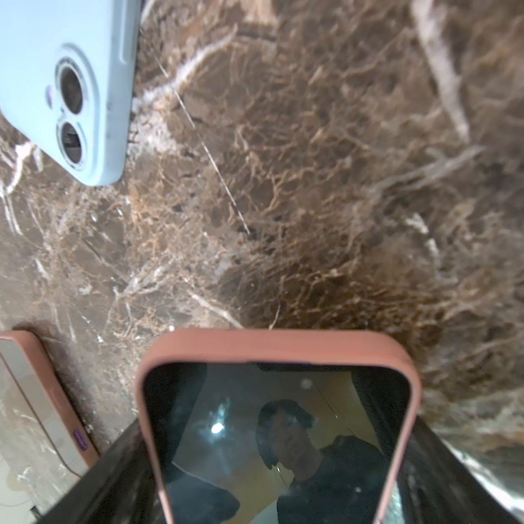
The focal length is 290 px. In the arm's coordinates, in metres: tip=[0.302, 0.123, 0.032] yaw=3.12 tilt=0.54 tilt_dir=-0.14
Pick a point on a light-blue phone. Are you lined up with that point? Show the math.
Light-blue phone: at (60, 46)
Going straight down, the gripper lands at: (274, 426)
Gap right in the image ≈ -0.088 m
Gap up in the image ≈ 0.106 m
Image right, in the arm's axes = (cos(yaw), sin(yaw)) = (cos(3.12), sin(3.12)) = (-1.000, 0.022)
Image up, in the arm's axes = (-sin(yaw), cos(yaw)) = (-0.022, -1.000)
Move = gap right × image right + gap up × image up = -0.088 × (-1.000, 0.022) + 0.106 × (-0.022, -1.000) = (0.086, -0.108) m
Goal = tip + move = (0.302, 0.123) + (0.086, -0.108) = (0.388, 0.015) m
Length of the move = √(0.086² + (-0.108)²) = 0.138 m
Lined up (within 0.02 m)? 0.138 ≥ 0.02, so no
